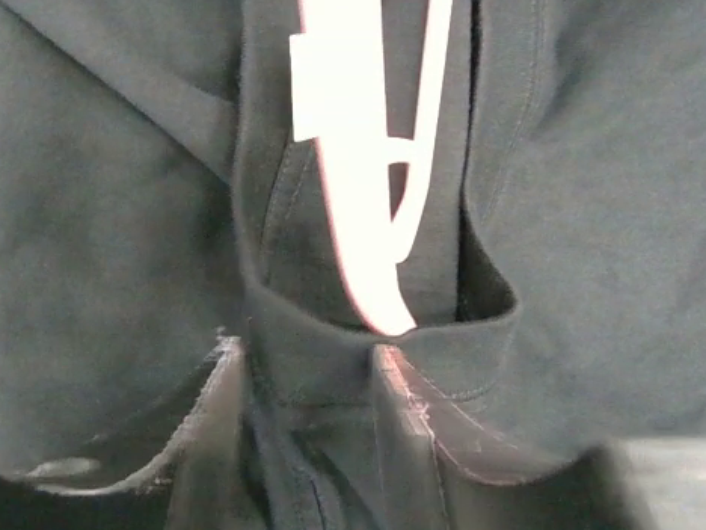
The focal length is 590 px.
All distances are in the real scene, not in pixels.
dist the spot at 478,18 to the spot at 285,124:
0.063 m
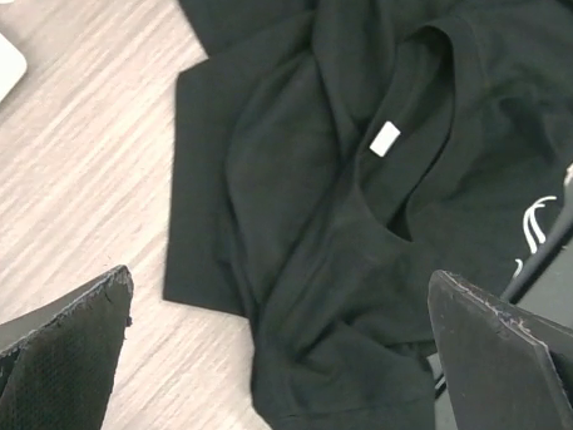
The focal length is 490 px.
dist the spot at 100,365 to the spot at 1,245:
0.377 m
